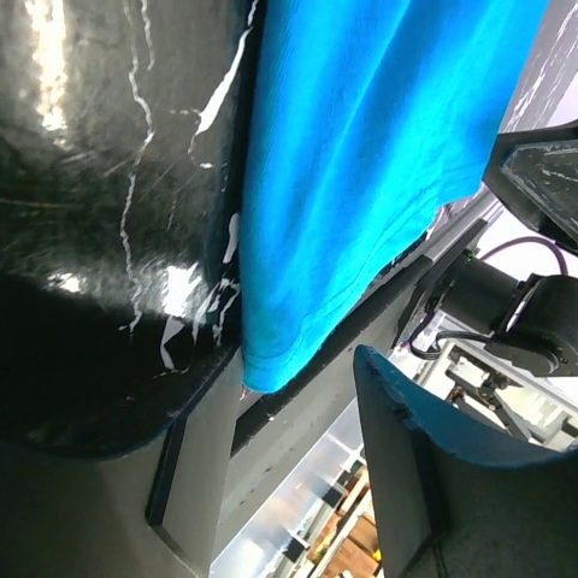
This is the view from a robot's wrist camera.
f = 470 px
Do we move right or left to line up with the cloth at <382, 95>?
Confirmed: right.
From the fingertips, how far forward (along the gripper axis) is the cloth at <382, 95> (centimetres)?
3.6 centimetres.
